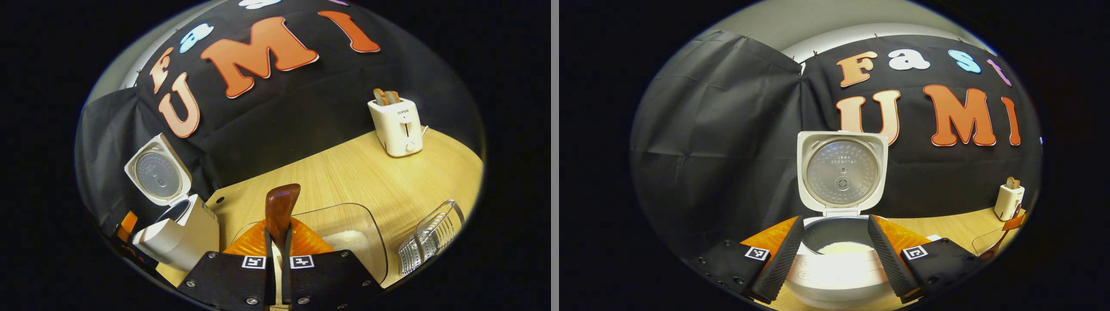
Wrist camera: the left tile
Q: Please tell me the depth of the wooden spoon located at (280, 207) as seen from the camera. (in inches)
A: 3.9 inches
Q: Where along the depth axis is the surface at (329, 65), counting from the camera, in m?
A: 0.360 metres
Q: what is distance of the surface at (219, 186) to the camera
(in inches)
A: 31.3 inches
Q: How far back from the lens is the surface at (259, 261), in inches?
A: 2.4 inches
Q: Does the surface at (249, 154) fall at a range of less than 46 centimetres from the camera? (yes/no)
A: no
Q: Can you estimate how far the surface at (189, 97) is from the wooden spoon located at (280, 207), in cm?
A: 66.4 centimetres
